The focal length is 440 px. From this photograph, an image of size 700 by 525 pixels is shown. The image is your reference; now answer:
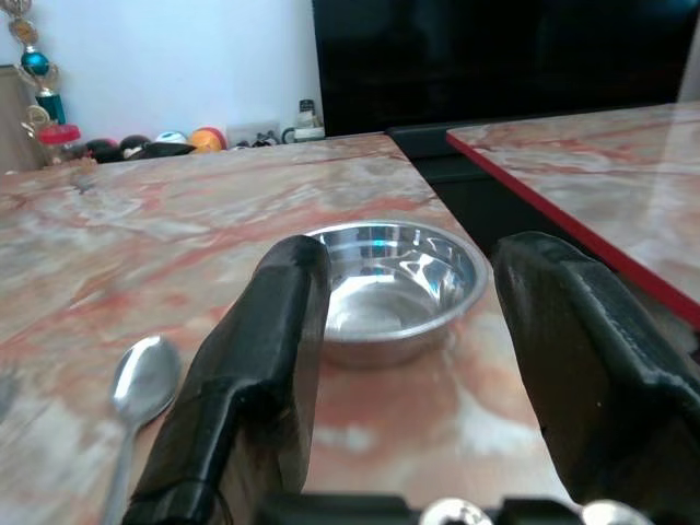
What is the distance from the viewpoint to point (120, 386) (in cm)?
24.8

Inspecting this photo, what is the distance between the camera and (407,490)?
0.642 ft

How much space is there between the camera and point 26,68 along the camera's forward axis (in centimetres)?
121.1

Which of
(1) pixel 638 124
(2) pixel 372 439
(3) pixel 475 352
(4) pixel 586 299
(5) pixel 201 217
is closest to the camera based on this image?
(4) pixel 586 299

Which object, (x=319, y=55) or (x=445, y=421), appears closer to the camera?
(x=445, y=421)

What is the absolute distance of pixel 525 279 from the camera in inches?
3.29

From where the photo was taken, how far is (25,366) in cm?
30.0

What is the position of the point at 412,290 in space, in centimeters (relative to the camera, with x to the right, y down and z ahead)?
(4.7, 2.4, 31.9)

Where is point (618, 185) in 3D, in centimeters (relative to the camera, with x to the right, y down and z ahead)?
(30.7, -8.2, 49.5)

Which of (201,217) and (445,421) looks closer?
(445,421)

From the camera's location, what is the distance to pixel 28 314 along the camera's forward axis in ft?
1.187

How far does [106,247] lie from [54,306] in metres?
0.116

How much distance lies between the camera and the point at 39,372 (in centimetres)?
29.2

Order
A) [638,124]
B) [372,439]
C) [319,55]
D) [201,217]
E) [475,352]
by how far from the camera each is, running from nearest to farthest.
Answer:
[372,439], [475,352], [201,217], [638,124], [319,55]

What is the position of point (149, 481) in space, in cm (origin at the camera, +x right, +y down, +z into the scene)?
(-2.4, 2.8, 5.4)

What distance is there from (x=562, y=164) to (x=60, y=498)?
0.613 meters

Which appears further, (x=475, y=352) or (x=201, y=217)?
(x=201, y=217)

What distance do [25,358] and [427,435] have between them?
0.280 meters

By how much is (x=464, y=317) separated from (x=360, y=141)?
59.3 cm

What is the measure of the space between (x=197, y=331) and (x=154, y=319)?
1.76 inches

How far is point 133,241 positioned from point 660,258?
1.642 ft

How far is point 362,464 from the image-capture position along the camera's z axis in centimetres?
21.0

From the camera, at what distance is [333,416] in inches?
9.34
